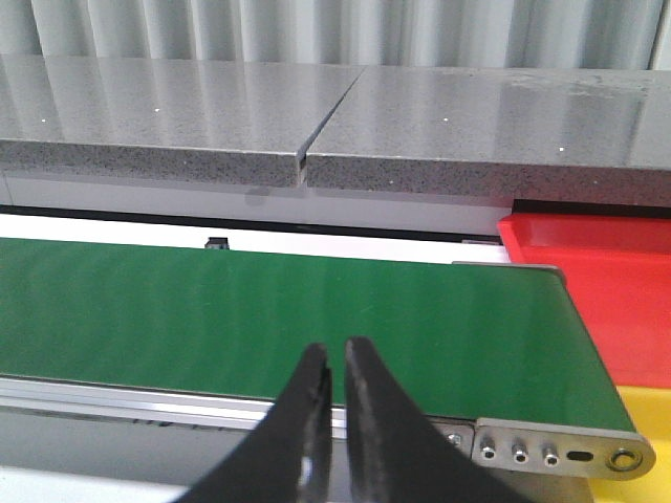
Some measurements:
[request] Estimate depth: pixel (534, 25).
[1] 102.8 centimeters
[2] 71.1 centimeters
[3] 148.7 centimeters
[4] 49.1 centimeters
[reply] [1]
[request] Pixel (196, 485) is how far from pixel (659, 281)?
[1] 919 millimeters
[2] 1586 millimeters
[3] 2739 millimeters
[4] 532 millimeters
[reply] [4]
